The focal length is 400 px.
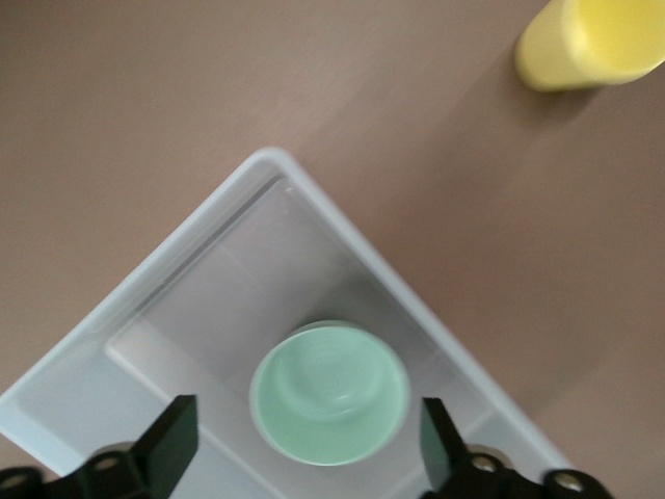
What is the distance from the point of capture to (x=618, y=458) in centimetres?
39.4

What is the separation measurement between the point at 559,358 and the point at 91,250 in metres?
0.421

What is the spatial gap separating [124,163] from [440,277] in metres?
0.275

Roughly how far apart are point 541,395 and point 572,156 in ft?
0.718

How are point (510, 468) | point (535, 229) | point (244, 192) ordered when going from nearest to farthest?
1. point (510, 468)
2. point (244, 192)
3. point (535, 229)

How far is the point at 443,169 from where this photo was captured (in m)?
0.330

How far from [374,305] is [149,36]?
10.81 inches

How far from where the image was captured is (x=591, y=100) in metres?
0.325

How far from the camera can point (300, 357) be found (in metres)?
0.356

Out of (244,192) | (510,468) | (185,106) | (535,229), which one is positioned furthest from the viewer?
(535,229)

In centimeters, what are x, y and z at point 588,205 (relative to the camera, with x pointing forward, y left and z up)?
(34.3, -21.7, 4.2)

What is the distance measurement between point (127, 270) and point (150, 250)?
0.027 metres

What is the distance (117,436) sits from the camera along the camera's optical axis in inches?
12.07

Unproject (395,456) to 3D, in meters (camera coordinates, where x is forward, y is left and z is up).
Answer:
(0.381, -0.057, -0.193)

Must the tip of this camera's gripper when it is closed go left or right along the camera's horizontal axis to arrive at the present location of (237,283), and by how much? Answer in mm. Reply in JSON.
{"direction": "left", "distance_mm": 72}

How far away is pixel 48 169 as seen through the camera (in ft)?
1.032

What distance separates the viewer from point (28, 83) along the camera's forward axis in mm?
302

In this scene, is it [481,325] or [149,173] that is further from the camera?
[481,325]

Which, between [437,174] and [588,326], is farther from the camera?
[588,326]

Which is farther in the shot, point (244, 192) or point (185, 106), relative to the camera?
point (185, 106)

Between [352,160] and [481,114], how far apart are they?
11.0 centimetres

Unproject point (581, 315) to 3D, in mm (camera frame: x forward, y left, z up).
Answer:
(362, -223, -56)

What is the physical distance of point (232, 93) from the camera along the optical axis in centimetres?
31.1

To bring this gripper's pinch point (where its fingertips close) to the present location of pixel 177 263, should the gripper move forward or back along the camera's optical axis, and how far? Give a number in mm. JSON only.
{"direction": "forward", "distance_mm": 140}

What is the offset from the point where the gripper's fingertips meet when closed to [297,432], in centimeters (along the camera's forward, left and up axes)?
(18.9, 2.3, -9.5)

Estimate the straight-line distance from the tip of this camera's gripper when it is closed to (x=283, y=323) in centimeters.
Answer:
18.7

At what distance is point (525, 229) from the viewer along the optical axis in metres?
0.344
